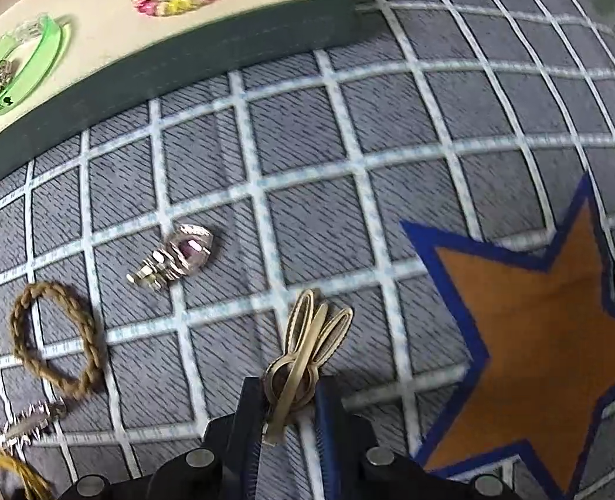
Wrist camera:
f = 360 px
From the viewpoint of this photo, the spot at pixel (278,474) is 5in away.
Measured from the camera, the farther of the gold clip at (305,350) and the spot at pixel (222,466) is the gold clip at (305,350).
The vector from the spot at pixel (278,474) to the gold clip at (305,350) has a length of 2in.
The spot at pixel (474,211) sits 5in from the camera.
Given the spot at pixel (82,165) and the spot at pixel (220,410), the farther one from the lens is the spot at pixel (82,165).
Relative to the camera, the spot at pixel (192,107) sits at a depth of 6in.
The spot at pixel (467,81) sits 6in from the camera.
